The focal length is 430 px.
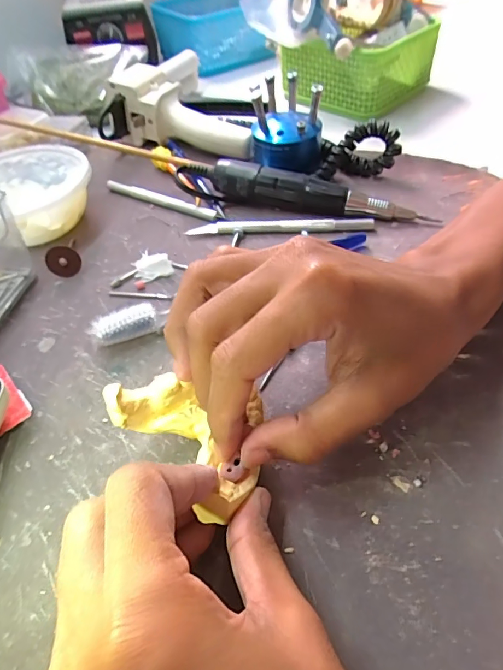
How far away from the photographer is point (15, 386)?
247 mm

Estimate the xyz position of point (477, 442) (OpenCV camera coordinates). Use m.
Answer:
(0.108, 0.052, 0.205)

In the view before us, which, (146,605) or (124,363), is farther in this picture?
(124,363)

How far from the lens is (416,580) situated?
0.170 meters

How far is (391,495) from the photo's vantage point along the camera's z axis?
0.192m

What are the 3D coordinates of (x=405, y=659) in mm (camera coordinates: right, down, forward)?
(55, 116, 154)

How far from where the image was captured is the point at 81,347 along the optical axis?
26.6 cm

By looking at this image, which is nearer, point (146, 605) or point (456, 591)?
point (146, 605)

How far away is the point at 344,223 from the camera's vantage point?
12.53 inches

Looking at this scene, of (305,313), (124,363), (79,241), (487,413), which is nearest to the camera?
(305,313)

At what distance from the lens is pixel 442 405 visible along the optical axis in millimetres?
218

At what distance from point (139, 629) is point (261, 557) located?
0.062m

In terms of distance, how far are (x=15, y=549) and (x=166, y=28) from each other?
0.637 metres

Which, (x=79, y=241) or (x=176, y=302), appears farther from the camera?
(x=79, y=241)

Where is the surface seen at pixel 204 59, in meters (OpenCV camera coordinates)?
(-0.061, -0.355, 0.560)

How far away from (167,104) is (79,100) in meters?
0.137

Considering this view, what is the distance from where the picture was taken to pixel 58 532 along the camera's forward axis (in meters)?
0.194

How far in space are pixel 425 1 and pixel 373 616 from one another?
953mm

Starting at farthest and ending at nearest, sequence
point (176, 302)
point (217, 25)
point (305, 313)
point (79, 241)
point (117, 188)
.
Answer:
point (217, 25), point (117, 188), point (79, 241), point (176, 302), point (305, 313)

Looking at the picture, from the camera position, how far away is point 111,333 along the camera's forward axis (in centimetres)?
25.2

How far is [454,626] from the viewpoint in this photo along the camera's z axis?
0.159 m

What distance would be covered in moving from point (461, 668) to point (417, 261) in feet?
0.553

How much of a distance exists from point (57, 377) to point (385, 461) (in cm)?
18.5
